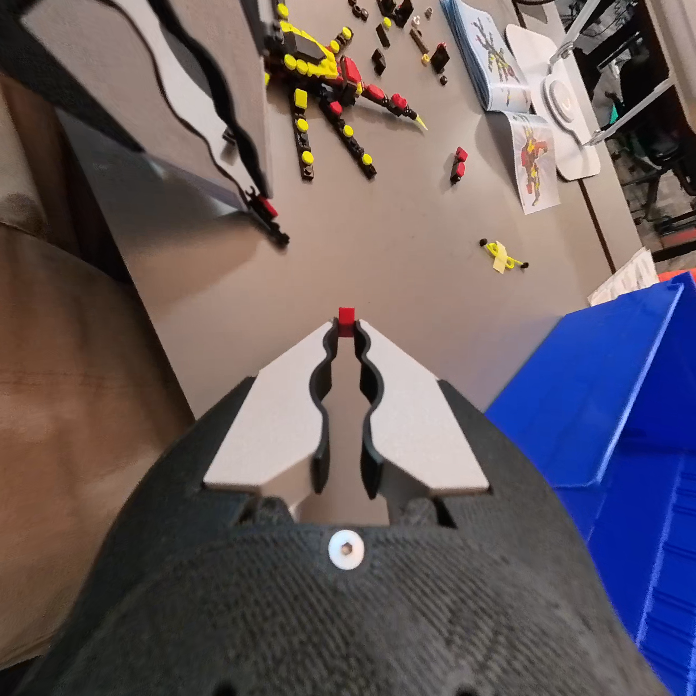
Prompt: how far the small red cube brick located at (346, 320) from the grey table located at (376, 244)
Give it in inches. No need to be exact. Digits only.
Response: 4

Prompt: Is the distance from the camera to the half-built yellow-red-black spider model located at (320, 75) smaller than the distance from the camera to the small red cube brick located at (346, 320)?
Response: No

Prompt: Compute the norm of the vector from the half-built yellow-red-black spider model located at (320, 75) to the surface at (689, 133). Give it in inches. No need to be exact. Digits only.
Response: 73

Prompt: quick check: the surface at (417, 72) or the grey table located at (376, 244) closer to cam?
Response: grey table located at (376, 244)

